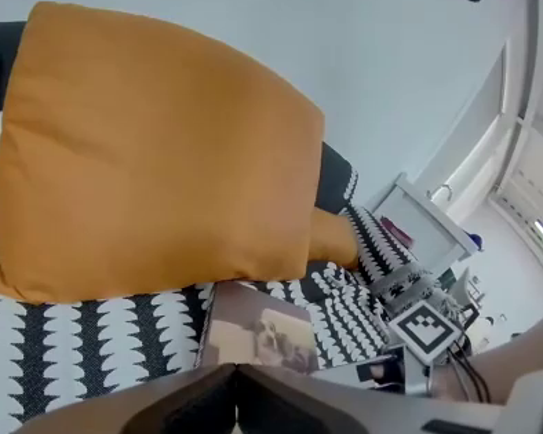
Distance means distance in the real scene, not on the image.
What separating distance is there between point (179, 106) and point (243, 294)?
0.824 ft

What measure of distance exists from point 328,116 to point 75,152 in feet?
2.061

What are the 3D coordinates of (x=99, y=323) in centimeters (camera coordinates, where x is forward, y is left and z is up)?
(15.9, 18.7, -11.0)

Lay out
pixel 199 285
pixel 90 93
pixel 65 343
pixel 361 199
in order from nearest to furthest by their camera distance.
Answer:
pixel 65 343, pixel 90 93, pixel 199 285, pixel 361 199

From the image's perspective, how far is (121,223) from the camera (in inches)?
6.95

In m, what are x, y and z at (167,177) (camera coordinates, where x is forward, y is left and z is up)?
(0.206, 0.108, 0.046)

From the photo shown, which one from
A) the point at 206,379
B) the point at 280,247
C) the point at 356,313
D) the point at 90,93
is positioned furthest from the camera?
the point at 356,313

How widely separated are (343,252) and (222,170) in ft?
1.566

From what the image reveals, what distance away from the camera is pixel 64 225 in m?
0.142

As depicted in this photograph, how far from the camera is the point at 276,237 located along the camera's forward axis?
305 millimetres

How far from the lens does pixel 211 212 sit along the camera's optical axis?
0.773 feet

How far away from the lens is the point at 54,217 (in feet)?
0.448

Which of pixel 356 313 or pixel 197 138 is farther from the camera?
pixel 356 313

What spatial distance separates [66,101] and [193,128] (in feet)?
0.463

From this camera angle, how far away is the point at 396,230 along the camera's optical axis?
67.6cm

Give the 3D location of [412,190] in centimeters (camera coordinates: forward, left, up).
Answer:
(101.6, -71.5, 15.6)

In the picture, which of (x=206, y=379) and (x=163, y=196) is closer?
(x=206, y=379)

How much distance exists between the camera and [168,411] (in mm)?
44

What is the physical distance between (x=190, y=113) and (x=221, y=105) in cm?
4.4

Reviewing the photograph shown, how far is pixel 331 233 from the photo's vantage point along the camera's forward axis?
57.3cm

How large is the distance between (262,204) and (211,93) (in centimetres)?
15.6

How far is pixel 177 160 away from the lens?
0.214 m

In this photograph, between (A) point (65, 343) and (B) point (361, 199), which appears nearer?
(A) point (65, 343)
